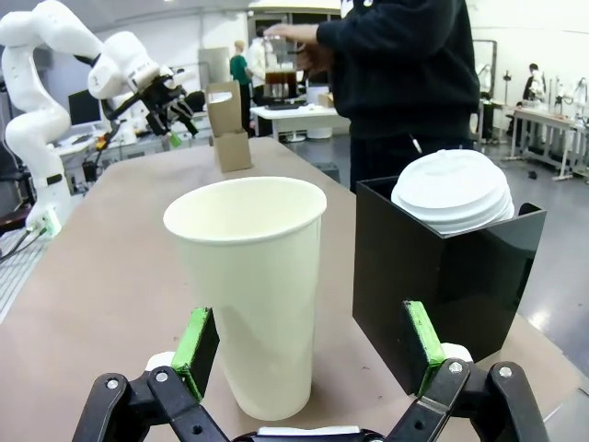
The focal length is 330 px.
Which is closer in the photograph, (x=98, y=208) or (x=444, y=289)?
(x=444, y=289)

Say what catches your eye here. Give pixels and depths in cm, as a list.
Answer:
- cup (250, 285): 15.5 cm
- carrier (225, 123): 86.2 cm
- black box (442, 275): 18.3 cm

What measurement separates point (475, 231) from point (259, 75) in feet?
14.489

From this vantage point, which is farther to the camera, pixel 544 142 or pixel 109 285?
pixel 544 142

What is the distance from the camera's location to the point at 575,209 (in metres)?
2.603

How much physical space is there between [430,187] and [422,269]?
6.5 cm

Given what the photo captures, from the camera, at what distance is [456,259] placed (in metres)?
0.182

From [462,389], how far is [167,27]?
6841 millimetres

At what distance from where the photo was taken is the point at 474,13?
6.059 meters

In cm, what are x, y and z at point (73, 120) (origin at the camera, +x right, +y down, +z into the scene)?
(-226.3, -111.1, 277.9)

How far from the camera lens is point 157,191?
2.410 ft

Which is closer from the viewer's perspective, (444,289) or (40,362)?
(444,289)

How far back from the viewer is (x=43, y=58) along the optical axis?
428.4 cm

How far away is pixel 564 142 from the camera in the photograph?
3506mm

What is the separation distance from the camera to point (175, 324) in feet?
1.076

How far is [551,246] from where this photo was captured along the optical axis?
204.9cm

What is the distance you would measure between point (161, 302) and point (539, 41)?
297.83 inches

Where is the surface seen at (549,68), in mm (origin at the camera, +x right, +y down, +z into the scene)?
(4914, -3080, 4539)
